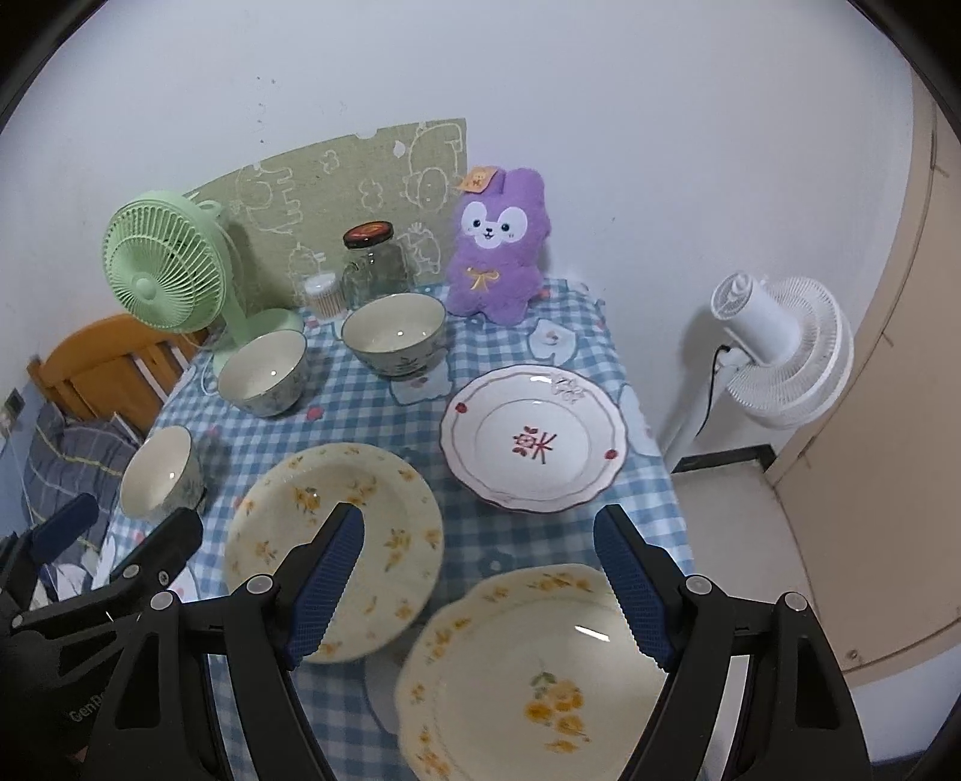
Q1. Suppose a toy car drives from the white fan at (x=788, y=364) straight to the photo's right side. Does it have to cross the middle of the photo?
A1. No.

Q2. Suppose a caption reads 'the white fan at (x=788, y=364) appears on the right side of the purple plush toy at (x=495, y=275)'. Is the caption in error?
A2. No.

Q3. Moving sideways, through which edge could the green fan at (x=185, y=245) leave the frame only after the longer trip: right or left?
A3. Right.

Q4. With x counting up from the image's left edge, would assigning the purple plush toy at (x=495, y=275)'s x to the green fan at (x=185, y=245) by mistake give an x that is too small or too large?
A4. Too large.

